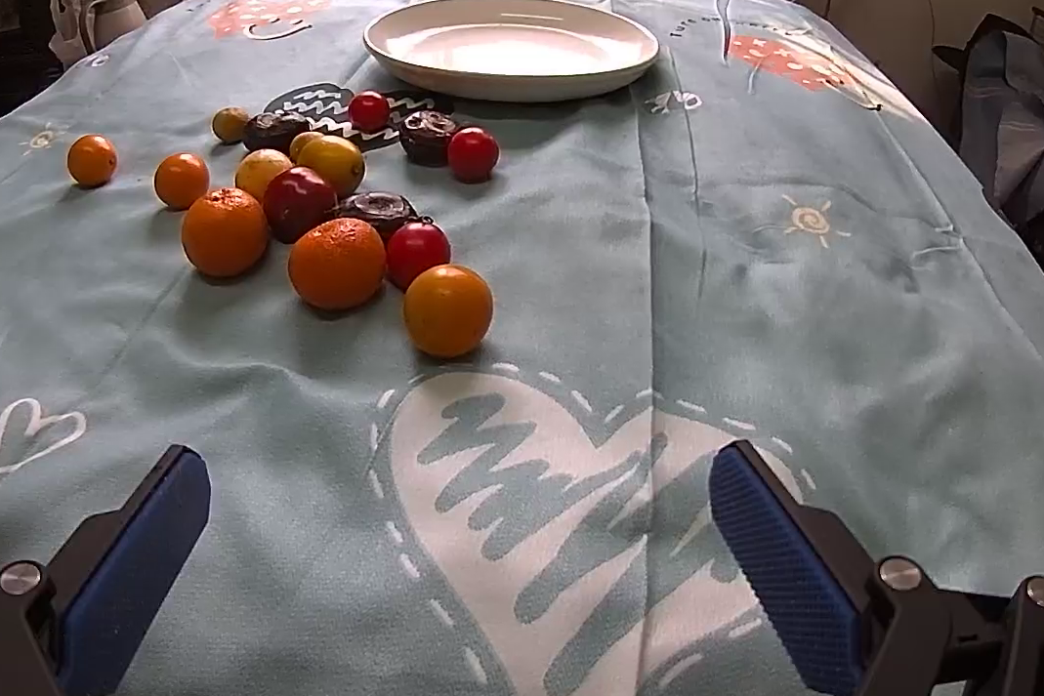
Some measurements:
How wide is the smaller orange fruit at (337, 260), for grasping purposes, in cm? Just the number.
4.4
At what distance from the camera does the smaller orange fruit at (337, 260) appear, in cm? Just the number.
25.6
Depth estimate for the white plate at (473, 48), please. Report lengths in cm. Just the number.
52.8
